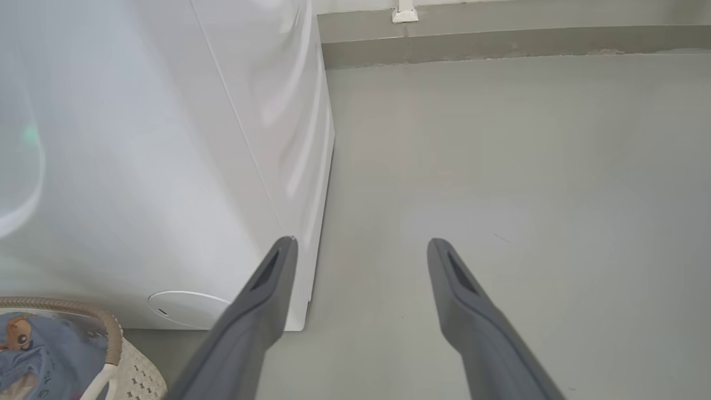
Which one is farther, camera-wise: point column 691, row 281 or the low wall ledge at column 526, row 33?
The low wall ledge at column 526, row 33
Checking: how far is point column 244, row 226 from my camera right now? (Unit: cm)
Approx. 24.5 cm
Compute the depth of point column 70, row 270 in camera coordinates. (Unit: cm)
Approx. 30.3 cm
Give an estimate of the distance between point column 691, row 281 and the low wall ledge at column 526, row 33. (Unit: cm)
Approx. 67.0 cm
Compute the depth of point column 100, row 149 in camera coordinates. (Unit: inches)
Approx. 7.5 in
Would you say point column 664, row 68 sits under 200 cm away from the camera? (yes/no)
Yes
